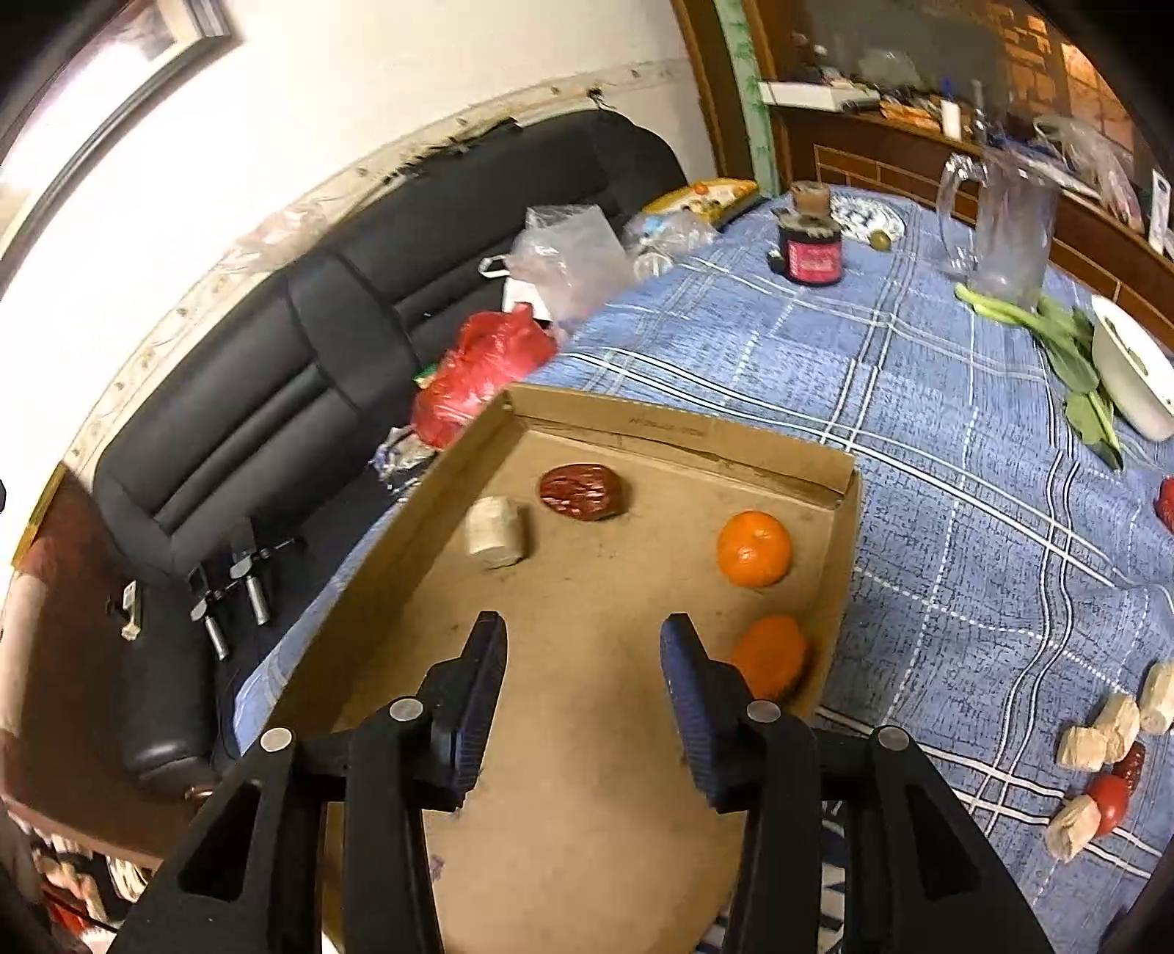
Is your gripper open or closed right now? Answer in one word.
Open
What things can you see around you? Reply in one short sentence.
I can see a cardboard tray holding a few food items, a blue tablecloth, a glass pitcher, a jar, leafy greens, plastic bags and a black sofa.
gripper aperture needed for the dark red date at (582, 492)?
Approximately 29 mm.
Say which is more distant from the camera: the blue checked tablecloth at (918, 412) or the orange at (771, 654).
The blue checked tablecloth.
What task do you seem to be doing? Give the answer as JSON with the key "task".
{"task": "picking up or placing food items in a cardboard tray"}
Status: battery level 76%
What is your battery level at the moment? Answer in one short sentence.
My battery level is 76%.
